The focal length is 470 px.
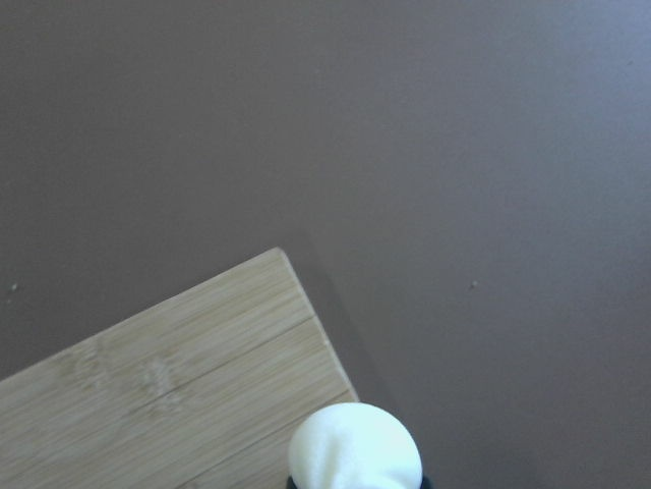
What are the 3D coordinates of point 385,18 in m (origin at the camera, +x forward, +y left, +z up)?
(0.274, -0.034, 0.132)

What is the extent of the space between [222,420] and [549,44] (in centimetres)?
26.7

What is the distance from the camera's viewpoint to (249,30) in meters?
0.27

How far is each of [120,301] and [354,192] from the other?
0.392 feet

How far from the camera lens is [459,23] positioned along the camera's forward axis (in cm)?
27.7

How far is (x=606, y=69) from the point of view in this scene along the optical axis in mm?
269

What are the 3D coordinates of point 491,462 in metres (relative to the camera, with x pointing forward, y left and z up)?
(0.194, -0.068, -0.088)

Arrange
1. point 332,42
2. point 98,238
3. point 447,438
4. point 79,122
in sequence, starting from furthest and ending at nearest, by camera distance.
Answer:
point 332,42 → point 79,122 → point 98,238 → point 447,438

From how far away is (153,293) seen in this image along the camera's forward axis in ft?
0.70

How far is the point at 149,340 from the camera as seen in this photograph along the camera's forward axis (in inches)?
7.84

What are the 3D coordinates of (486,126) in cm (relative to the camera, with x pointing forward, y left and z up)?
(25.2, -8.5, 6.4)

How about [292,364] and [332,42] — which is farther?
[332,42]

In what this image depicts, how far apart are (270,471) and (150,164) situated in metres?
0.15

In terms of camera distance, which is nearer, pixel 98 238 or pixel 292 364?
pixel 292 364

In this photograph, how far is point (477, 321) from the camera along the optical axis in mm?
215

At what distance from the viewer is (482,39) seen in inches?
10.75

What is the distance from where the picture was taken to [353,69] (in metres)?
0.26

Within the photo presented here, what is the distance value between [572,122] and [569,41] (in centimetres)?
5.8

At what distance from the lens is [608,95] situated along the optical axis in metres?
0.26

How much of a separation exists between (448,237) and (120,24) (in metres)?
0.22

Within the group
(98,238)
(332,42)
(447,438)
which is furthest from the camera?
(332,42)

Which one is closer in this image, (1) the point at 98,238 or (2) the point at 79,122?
(1) the point at 98,238

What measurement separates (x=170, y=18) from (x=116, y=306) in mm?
167
